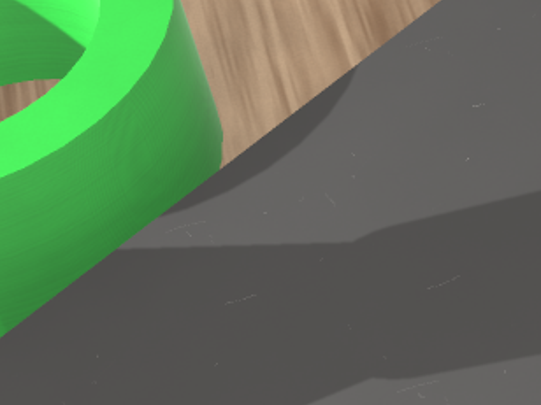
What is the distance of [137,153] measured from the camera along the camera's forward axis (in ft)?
1.520

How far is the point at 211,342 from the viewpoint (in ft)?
1.394

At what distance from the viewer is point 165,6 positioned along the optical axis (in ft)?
1.553

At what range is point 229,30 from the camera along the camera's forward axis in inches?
21.24

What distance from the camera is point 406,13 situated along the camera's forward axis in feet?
1.733

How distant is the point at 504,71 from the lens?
465mm

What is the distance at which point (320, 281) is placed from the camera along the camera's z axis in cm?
43.0
